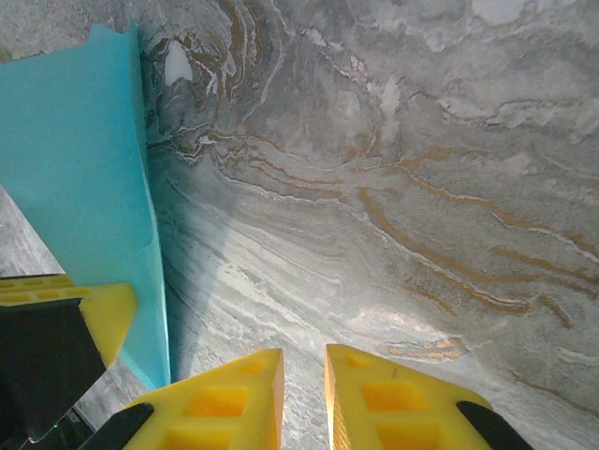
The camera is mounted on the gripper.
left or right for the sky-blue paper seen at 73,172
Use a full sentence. For alignment with the sky-blue paper seen at 73,172, the direction of travel is left.
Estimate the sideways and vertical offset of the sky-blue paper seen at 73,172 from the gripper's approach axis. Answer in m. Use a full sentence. In the gripper's frame, pointing the fingers straight at the sky-blue paper seen at 73,172 calls for a shift of 0.104 meters left and 0.023 meters up.
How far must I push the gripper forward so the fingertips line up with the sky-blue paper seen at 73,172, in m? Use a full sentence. Counting only the direction the gripper points, the sky-blue paper seen at 73,172 is ahead of the jaw tips by 0.090 meters.
